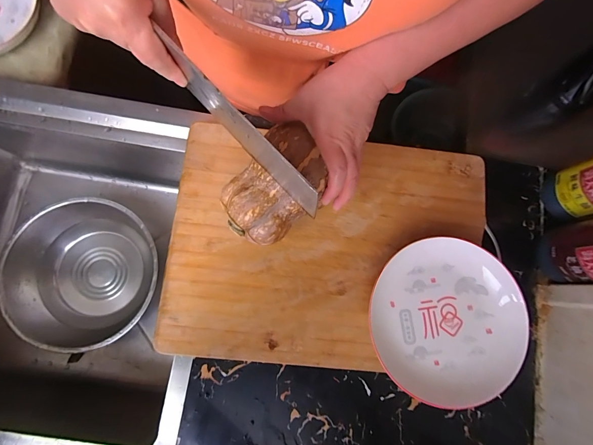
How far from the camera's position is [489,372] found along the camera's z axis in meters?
0.374

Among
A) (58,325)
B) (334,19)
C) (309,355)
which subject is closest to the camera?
(334,19)

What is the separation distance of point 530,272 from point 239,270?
42.3 cm

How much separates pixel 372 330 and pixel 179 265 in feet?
0.841

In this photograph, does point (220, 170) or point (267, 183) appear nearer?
point (267, 183)

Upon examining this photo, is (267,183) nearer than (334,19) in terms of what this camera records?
No

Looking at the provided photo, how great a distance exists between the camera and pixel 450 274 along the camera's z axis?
16.24 inches

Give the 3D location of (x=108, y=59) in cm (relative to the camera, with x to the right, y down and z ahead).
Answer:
(-42.3, -36.4, 71.4)

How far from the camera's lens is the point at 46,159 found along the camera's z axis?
2.156 feet

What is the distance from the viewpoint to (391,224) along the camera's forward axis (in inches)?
17.04

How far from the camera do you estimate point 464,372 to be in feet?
1.243

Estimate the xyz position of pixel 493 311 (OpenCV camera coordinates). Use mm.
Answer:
(257, 117, 399)

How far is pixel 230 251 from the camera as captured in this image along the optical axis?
0.411 metres

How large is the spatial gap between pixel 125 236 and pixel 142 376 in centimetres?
27.9

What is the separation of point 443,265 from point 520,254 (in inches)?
5.88

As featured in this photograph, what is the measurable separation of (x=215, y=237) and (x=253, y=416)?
0.236m

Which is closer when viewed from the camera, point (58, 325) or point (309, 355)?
point (309, 355)

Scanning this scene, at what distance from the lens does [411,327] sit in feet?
1.298

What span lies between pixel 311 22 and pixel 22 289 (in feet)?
2.253

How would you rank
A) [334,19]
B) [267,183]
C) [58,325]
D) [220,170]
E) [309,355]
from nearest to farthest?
[334,19], [267,183], [309,355], [220,170], [58,325]

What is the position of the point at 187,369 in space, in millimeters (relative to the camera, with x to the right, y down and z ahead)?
(-148, 200, 416)

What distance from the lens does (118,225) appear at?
0.631 m

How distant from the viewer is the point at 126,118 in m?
0.483
